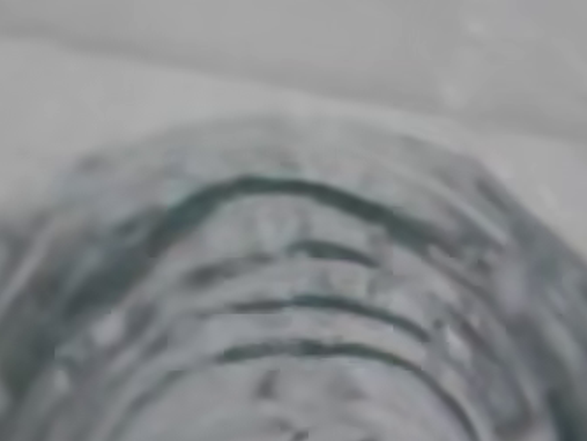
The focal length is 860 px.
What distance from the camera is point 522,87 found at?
1.511ft

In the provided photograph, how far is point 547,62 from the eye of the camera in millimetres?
452

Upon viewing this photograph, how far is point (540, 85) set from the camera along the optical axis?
45.8cm

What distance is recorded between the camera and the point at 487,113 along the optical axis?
18.31 inches
